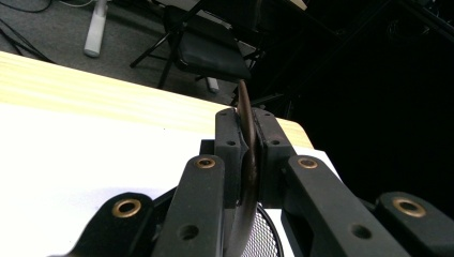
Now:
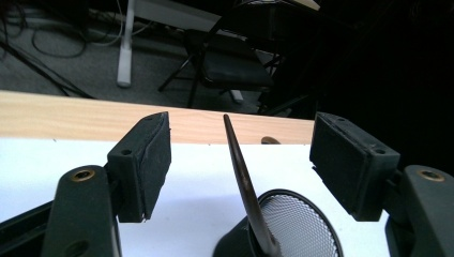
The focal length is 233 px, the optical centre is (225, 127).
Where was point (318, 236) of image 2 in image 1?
[262, 243]
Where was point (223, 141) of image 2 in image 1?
[183, 127]
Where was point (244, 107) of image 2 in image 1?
[219, 97]
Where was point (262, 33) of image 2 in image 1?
[246, 23]
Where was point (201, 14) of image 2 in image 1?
out of view
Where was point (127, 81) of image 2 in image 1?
[96, 51]
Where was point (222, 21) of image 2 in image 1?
[204, 3]
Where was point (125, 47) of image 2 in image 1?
[99, 13]
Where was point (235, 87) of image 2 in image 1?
[210, 74]
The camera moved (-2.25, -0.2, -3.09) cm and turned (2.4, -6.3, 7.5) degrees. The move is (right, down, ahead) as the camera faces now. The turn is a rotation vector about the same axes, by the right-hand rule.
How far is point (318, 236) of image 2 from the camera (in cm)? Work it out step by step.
Same point in image 1: (262, 243)
Lens distortion: small
Without the rotation = (262, 243) rotated by (-2.4, 6.3, -7.5) degrees = (306, 251)
Shift in y = 251 − 236 = 15 px
Pixels from centre = 251 − 127 = 124 px
Depth = (focal length × move down − pixels from centre × move ahead) / shift = (233 × (-0.2) − 124 × (-3.09)) / 15 = (-46.6 − (-383.16)) / 15 = 336.56 / 15 = 22.4 cm
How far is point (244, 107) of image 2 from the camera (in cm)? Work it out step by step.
Same point in image 1: (219, 97)
Lens distortion: small
Without the rotation = (219, 97) rotated by (-2.4, 6.3, -7.5) degrees = (241, 106)
Shift in x = 241 − 244 = -3 px, too small to triangulate
Depth by eye ≈ 159.9 cm
